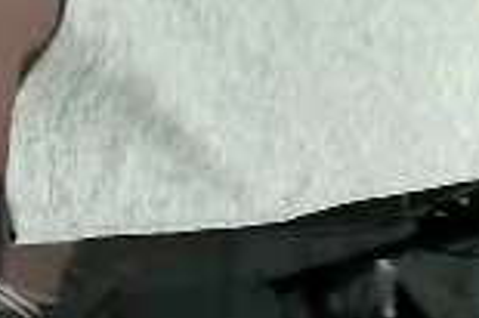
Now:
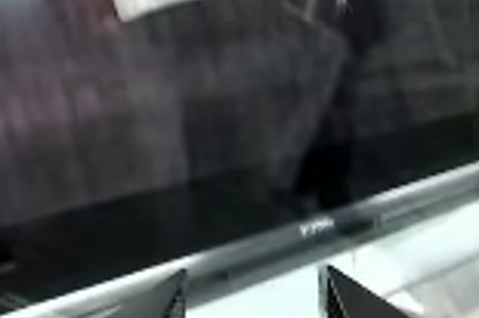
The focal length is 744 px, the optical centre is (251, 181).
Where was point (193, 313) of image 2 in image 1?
out of view
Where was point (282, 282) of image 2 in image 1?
out of view
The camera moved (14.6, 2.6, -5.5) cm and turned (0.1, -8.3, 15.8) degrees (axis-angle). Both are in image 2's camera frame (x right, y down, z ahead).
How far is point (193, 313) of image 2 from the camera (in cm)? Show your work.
In image 1: out of view, so can't triangulate
Depth: about 41.3 cm
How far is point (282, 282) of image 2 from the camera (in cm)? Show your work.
In image 1: out of view, so can't triangulate
Depth: about 45.3 cm
